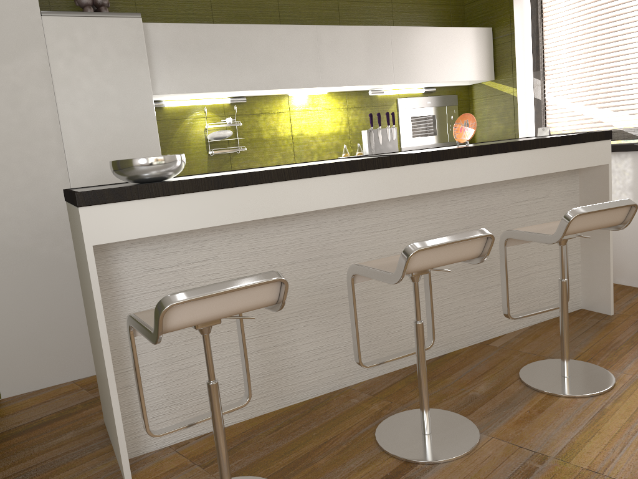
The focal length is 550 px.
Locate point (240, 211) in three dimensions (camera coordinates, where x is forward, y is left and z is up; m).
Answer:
(2.23, 0.32, 0.11)

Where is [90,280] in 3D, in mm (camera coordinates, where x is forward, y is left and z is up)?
(2001, 827, -150)

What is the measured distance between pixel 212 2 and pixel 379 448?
10.4 ft

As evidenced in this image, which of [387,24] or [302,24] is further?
[387,24]

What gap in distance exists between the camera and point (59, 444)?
251 centimetres

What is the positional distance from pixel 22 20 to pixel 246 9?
158 centimetres

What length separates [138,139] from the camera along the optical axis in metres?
3.31

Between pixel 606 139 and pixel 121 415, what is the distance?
2989 mm

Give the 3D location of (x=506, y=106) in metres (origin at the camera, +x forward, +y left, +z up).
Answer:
(4.72, -1.60, 1.13)

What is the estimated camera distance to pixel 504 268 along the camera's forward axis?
8.65 ft

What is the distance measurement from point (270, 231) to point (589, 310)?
89.8 inches

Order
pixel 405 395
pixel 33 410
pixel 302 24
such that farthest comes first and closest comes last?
pixel 302 24
pixel 33 410
pixel 405 395

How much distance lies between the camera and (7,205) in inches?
119

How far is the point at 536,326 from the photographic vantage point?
3378 mm

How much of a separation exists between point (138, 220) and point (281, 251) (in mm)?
722

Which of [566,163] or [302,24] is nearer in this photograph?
[566,163]

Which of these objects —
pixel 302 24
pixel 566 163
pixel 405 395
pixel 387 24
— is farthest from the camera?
pixel 387 24

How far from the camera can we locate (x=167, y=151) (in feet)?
12.6

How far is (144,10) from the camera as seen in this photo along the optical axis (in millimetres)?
3690

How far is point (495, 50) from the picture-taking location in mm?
4721

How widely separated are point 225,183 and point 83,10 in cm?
188

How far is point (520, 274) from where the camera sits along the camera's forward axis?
332 cm
